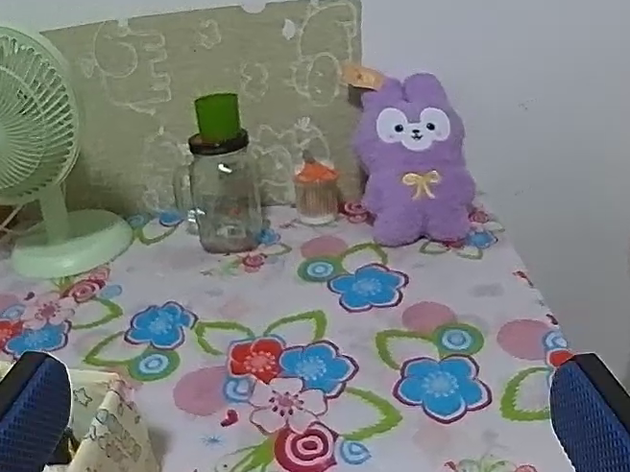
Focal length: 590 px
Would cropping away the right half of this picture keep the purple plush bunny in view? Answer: no
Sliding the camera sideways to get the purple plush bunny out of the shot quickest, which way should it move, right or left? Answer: left
